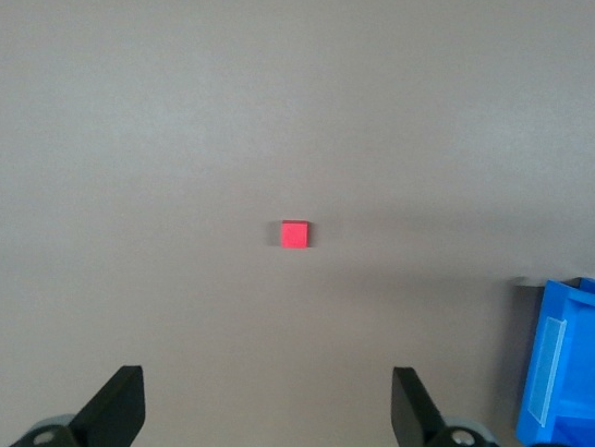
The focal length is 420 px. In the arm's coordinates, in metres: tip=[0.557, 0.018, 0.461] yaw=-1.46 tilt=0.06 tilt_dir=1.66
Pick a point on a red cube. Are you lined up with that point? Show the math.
Red cube: pixel (293, 236)
Where the gripper would land: (306, 249)
Offset right in the picture ≈ -0.018 m
Offset up in the picture ≈ 0.023 m
Picture right, in the arm's axes = (cos(yaw), sin(yaw)) = (cos(-1.46), sin(-1.46)) = (0.111, -0.994)
Picture up, in the arm's axes = (-sin(yaw), cos(yaw)) = (0.994, 0.111)
Move = offset right × picture right + offset up × picture up = -0.018 × (0.111, -0.994) + 0.023 × (0.994, 0.111) = (0.021, 0.020) m
Goal = tip + move = (0.557, 0.018) + (0.021, 0.020) = (0.578, 0.038) m
Length of the move = √(0.021² + 0.020²) = 0.029 m
Lined up (within 0.02 m)? 0.029 ≥ 0.02, so no
